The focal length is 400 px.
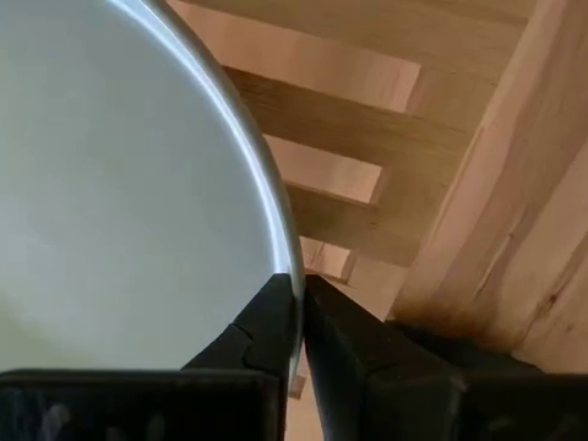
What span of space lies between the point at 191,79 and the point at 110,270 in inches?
2.73

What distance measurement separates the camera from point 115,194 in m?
0.12

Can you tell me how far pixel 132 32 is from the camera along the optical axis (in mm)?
97

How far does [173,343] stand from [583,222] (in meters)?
0.28

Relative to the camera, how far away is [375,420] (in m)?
0.06

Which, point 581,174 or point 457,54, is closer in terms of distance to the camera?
point 457,54

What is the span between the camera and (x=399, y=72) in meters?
0.10

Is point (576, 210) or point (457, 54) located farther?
point (576, 210)

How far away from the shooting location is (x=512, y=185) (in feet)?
0.90

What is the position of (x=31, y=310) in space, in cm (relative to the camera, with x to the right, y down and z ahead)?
(-9.8, 3.4, 13.9)

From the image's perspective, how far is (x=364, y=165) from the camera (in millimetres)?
113

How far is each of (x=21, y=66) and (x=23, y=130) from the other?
19 millimetres

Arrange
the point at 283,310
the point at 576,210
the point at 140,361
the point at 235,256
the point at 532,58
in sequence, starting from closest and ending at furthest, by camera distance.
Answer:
the point at 283,310 → the point at 235,256 → the point at 140,361 → the point at 532,58 → the point at 576,210

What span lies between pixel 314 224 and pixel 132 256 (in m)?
0.06

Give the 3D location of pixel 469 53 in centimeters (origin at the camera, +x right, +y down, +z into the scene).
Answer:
(4.2, -4.0, 9.8)

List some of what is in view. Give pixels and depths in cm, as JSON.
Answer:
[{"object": "sage green plate", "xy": [54, 184], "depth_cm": 12.1}]

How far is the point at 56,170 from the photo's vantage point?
11.9 centimetres

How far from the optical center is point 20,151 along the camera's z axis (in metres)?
0.12
